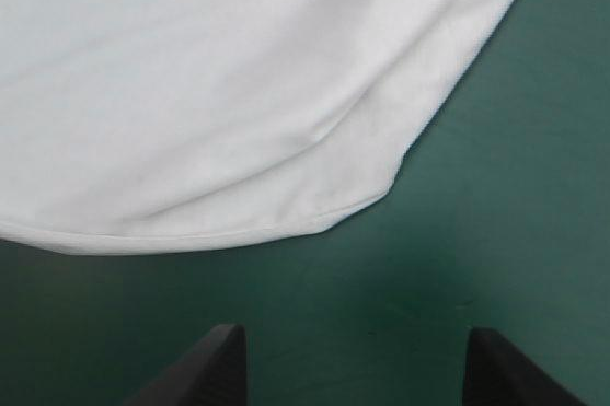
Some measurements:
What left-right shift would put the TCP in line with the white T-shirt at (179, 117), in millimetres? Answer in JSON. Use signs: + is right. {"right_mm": -82}
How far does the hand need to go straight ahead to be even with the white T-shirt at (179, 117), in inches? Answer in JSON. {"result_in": 6.1}
